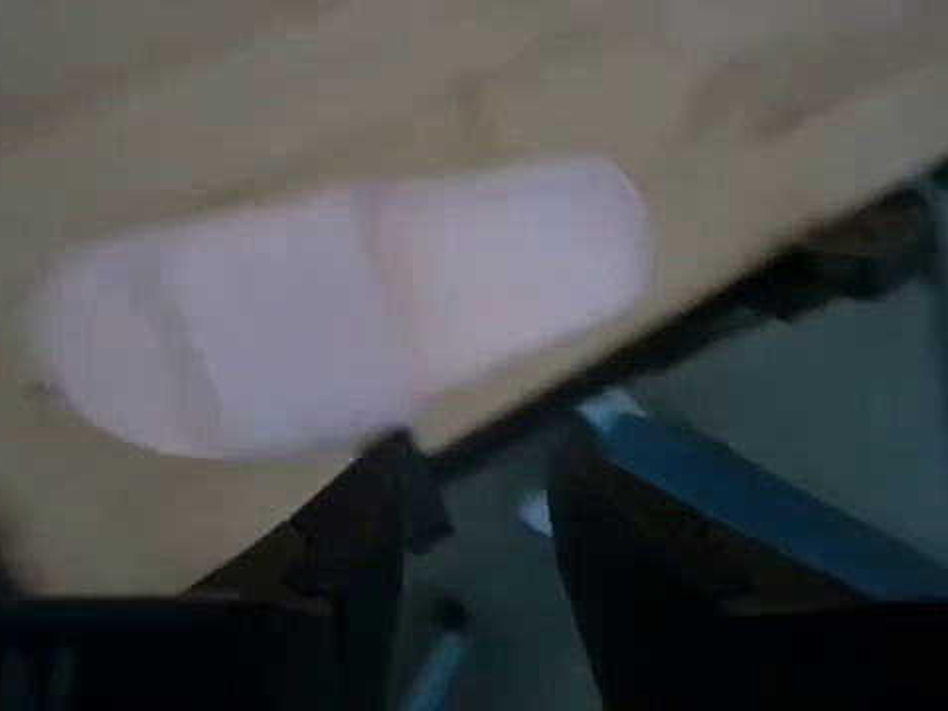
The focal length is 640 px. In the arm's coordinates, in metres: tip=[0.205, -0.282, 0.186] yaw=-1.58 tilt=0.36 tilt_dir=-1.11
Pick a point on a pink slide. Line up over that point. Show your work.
Pink slide: pixel (344, 307)
Spot straight below the gripper: (307, 329)
Offset right in the image ≈ 0.016 m
Offset up in the image ≈ 0.010 m
Image right, in the arm's axes = (cos(yaw), sin(yaw)) = (cos(-1.58), sin(-1.58)) = (-0.009, -1.000)
Image up, in the arm's axes = (-sin(yaw), cos(yaw)) = (1.000, -0.009)
Move = offset right × image right + offset up × image up = 0.016 × (-0.009, -1.000) + 0.010 × (1.000, -0.009) = (0.010, -0.016) m
Target = tip + move = (0.205, -0.282) + (0.010, -0.016) = (0.215, -0.298) m
Length of the move = √(0.010² + (-0.016)²) = 0.019 m
Lined up already (within 0.02 m)? 0.019 < 0.02, so yes
